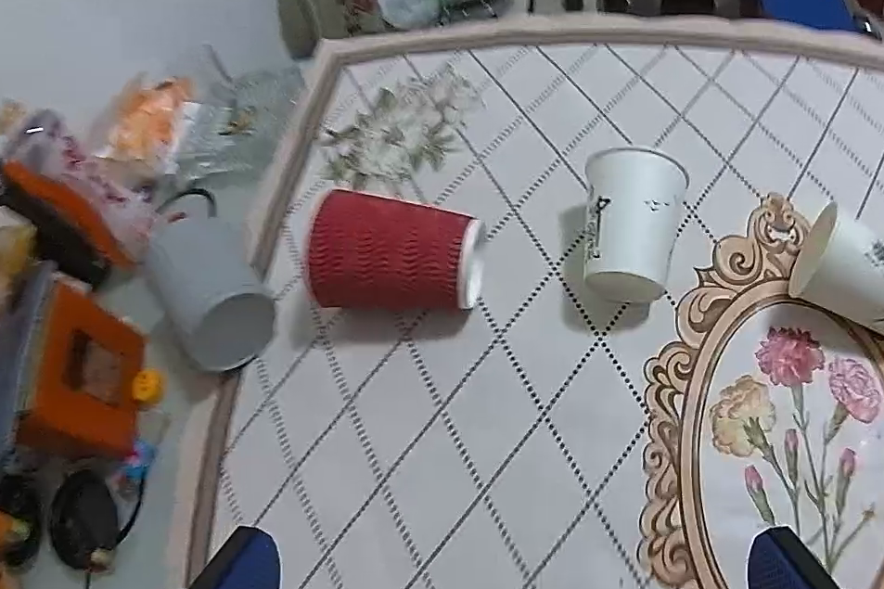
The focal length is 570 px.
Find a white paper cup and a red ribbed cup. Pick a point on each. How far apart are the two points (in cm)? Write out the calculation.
White paper cup: at (637, 188), depth ≈ 34.5 cm
Red ribbed cup: at (375, 251), depth ≈ 35.1 cm
Difference in the image plane ≈ 17.2 cm
Depth difference = 35.1 - 34.5 = 0.6 cm
Total distance = √(difference in the image plane² + depth difference²) = √(17.2² + 0.6²) = 17.2 cm
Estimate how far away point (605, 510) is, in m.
0.339
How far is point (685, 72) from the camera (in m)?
0.466
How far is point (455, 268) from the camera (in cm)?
35.3
